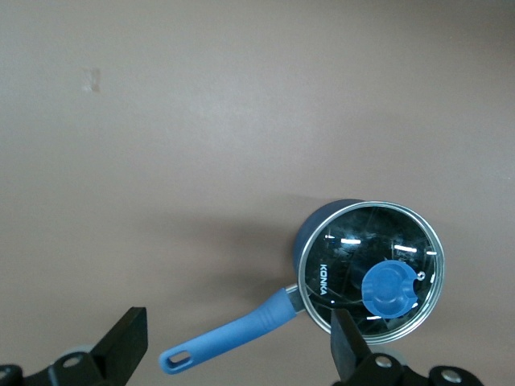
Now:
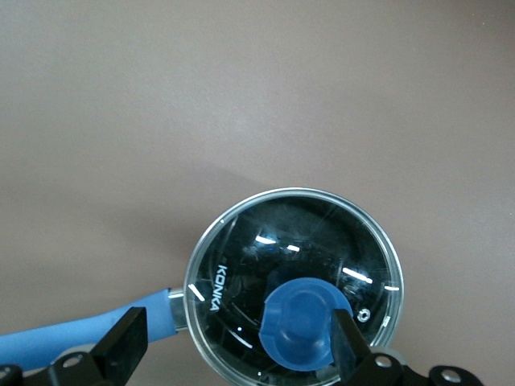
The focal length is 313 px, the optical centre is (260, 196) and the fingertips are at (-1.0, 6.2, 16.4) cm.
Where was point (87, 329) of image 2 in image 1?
[244, 324]
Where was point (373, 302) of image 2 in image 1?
[422, 265]
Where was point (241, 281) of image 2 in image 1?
[336, 272]
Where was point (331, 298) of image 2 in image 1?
[402, 270]
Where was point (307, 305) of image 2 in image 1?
[387, 277]
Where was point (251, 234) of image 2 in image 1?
[337, 240]
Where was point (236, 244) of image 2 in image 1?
[328, 249]
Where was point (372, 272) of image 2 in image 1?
[415, 243]
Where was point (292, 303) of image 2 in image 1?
[378, 278]
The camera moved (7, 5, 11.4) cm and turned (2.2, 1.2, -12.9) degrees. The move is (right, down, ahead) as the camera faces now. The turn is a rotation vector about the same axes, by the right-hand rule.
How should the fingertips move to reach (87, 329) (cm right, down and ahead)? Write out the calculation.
In image 1: (244, 324)
Lens distortion: small
Corrected for the turn = (244, 324) rotated by (-2.2, -1.2, 12.9) degrees = (207, 331)
Disparity in x = 207 - 87 = 120 px
Pixels from centre = 207 - 260 = -53 px
Depth = (focal length * move right - pixels from centre * move ahead) / disparity = (313 * 7 - (-53) * 11.4) / 120 = (2191 - (-604.2)) / 120 = 2795.2 / 120 = 23.3 cm
Right of the camera ≈ -13.1 cm
Down from the camera ≈ 10.0 cm
From the fingertips = (right, down, depth) - fingertips = (-13.1, 10.0, 23.3) - (-1.0, 6.2, 16.4) = (-12.1, 3.8, 6.9) cm
Between the fingers? no
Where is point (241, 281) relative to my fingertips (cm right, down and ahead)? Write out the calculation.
In image 1: (336, 272)
Lens distortion: small
Corrected for the turn = (336, 272) rotated by (-2.2, -1.2, 12.9) degrees = (310, 299)
Disparity in x = 310 - 241 = 69 px
Pixels from centre = 310 - 260 = 50 px
Depth = (focal length * move right - pixels from centre * move ahead) / disparity = (313 * 7 - 50 * 11.4) / 69 = (2191 - 570) / 69 = 1621 / 69 = 23.5 cm
Right of the camera = (x - centre x) * depth / focal length = (241 - 260) * 23.5 / 313 = -1.4 cm
Down from the camera = (y - centre y) * depth / focal length = (281 - 196) * 23.5 / 313 = 6.4 cm
From the fingertips = (right, down, depth) - fingertips = (-1.4, 6.4, 23.5) - (-1.0, 6.2, 16.4) = (-0.4, 0.2, 7.1) cm
Between the fingers? no
